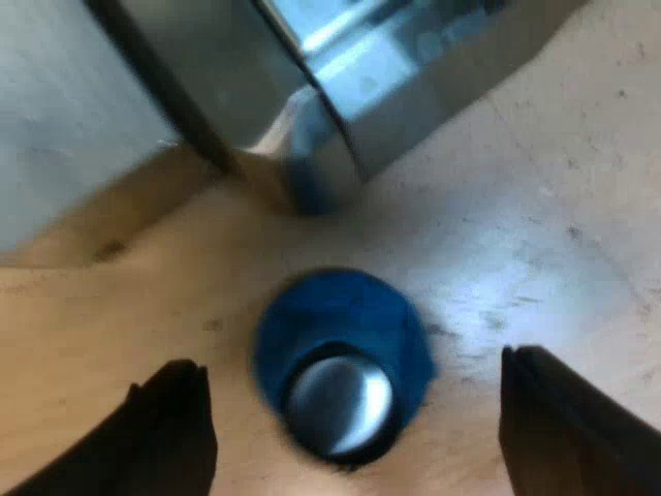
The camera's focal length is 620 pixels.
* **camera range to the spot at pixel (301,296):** 185 mm
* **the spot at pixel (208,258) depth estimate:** 186 mm
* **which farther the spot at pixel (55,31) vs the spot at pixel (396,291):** The spot at pixel (396,291)
